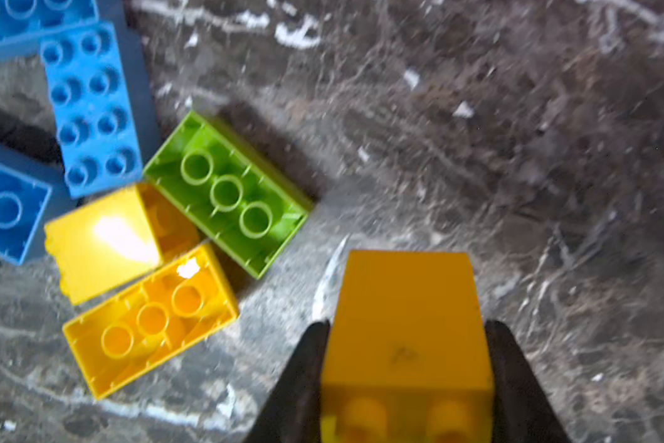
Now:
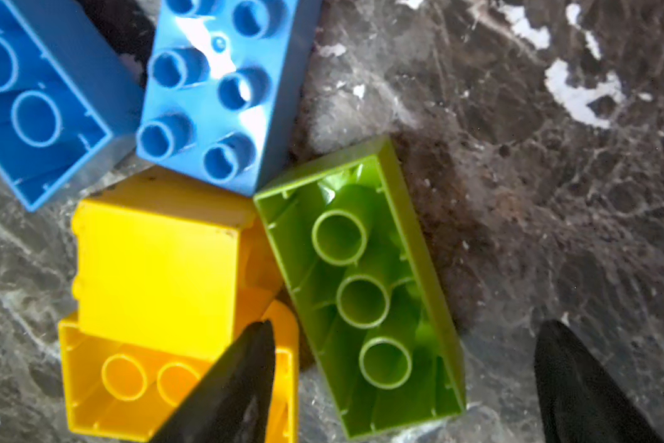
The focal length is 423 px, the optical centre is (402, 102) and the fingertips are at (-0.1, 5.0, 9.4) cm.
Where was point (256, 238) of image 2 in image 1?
[157, 200]
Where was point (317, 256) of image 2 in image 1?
[189, 184]
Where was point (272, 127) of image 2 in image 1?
[139, 136]
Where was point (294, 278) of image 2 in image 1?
[184, 203]
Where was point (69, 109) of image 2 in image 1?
[23, 193]
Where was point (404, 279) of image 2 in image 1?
[246, 171]
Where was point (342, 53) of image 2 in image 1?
[170, 87]
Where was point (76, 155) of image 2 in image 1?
[35, 214]
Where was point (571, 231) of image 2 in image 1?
[335, 103]
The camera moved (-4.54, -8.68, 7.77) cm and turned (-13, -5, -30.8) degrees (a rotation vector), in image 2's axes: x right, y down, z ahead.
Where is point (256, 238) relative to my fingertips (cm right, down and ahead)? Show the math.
Same point in image 1: (157, 200)
Lens distortion: small
Without the rotation = (157, 200) rotated by (13, 5, 30.8) degrees = (211, -19)
Parallax in y = -19 - 238 = -257 px
Pixels from centre = -19 - 102 = -121 px
Depth = (focal length * move down - pixels from centre * move ahead) / parallax = (423 * (-8.68) - (-121) * 7.77) / (-257) = (-3671.64 - (-940.17)) / (-257) = -2731.47 / (-257) = 10.6 cm
Right of the camera ~ -3.6 cm
Down from the camera ~ 3.2 cm
From the fingertips = (right, down, depth) - fingertips = (-3.6, 3.2, 10.6) - (-0.1, 5.0, 9.4) = (-3.5, -1.8, 1.2) cm
If I closed now, would that point be between the fingertips? no
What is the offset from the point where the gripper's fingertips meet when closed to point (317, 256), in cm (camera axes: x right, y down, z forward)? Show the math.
Same point in image 1: (189, 184)
Lens distortion: small
Without the rotation = (189, 184) rotated by (13, 5, 30.8) degrees = (243, -17)
Parallax in y = -17 - 256 = -273 px
Pixels from centre = -17 - 102 = -119 px
Depth = (focal length * move down - pixels from centre * move ahead) / parallax = (423 * (-8.68) - (-119) * 7.77) / (-273) = (-3671.64 - (-924.63)) / (-273) = -2747.01 / (-273) = 10.1 cm
Right of the camera ~ -2.0 cm
Down from the camera ~ 3.4 cm
From the fingertips = (right, down, depth) - fingertips = (-2.0, 3.4, 10.1) - (-0.1, 5.0, 9.4) = (-1.9, -1.6, 0.7) cm
If I closed now, would that point be between the fingertips? maybe
